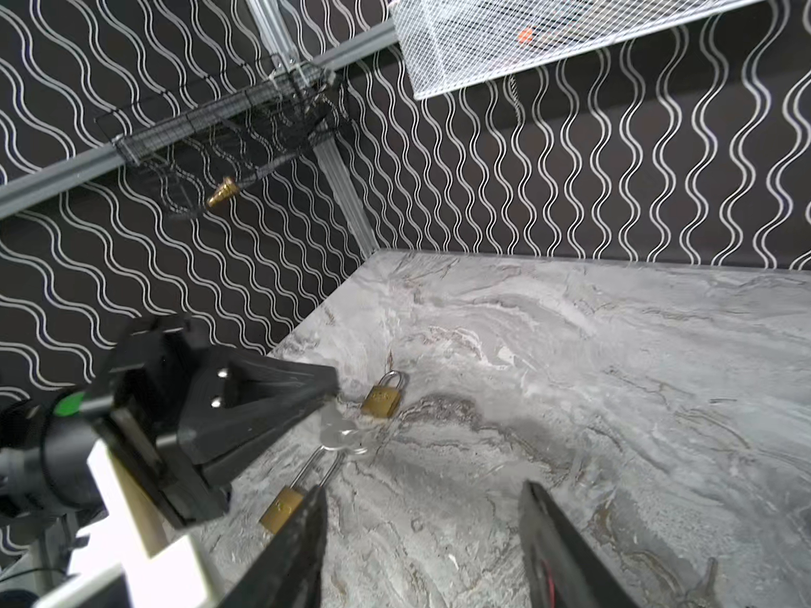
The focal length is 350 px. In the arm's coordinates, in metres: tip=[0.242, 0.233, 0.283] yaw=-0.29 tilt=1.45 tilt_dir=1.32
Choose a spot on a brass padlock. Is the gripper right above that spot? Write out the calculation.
Brass padlock: pixel (381, 403)
Spot straight below the gripper: below the image
Gap right in the image ≈ -0.144 m
Gap up in the image ≈ 0.284 m
Image right, in the arm's axes = (cos(yaw), sin(yaw)) = (cos(-0.29), sin(-0.29)) = (0.958, -0.286)
Image up, in the arm's axes = (-sin(yaw), cos(yaw)) = (0.286, 0.958)
Move = gap right × image right + gap up × image up = -0.144 × (0.958, -0.286) + 0.284 × (0.286, 0.958) = (-0.057, 0.313) m
Target = tip + move = (0.242, 0.233) + (-0.057, 0.313) = (0.185, 0.546) m
Distance to move = √((-0.057)² + 0.313²) = 0.318 m
Lined up (within 0.02 m)? 0.318 ≥ 0.02, so no
